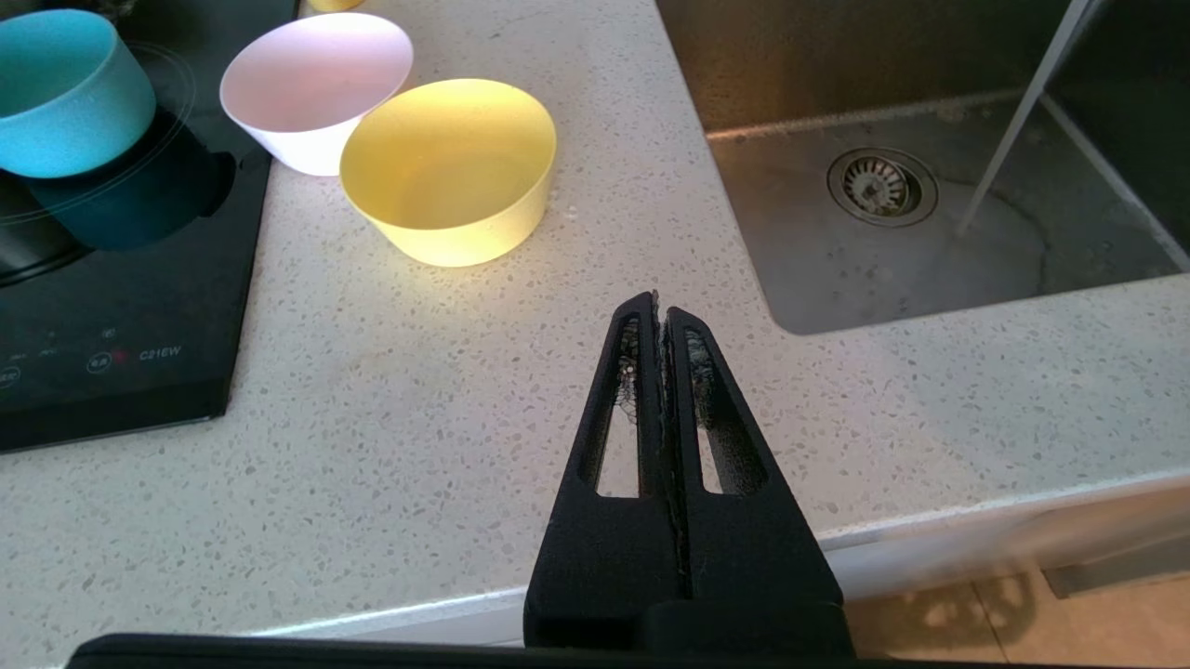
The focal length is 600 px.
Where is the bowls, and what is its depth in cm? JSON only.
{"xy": [445, 168], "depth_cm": 38.6}
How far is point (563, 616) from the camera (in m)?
0.07
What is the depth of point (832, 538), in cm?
26.6
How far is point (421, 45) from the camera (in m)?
0.47
